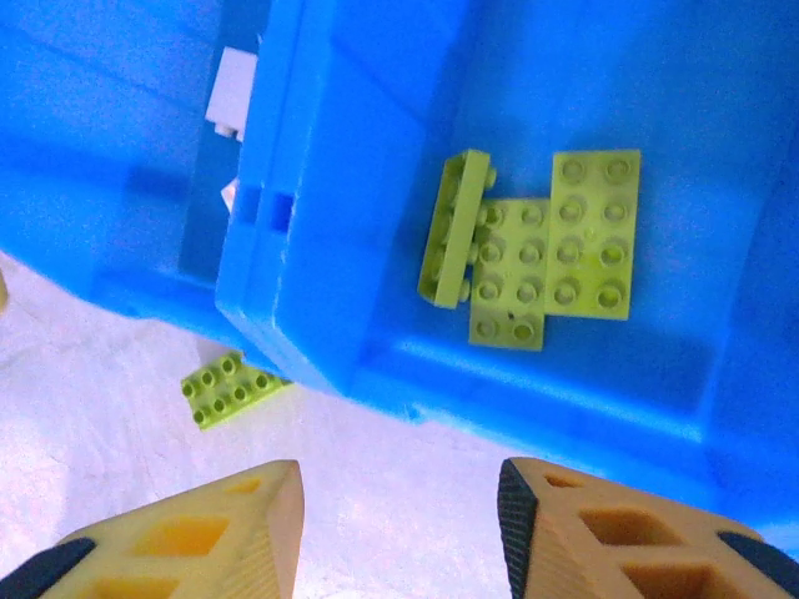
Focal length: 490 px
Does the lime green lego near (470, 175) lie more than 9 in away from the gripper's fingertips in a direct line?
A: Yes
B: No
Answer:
B
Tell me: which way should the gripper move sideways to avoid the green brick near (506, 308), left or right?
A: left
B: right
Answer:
A
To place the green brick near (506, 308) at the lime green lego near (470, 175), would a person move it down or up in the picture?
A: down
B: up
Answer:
B
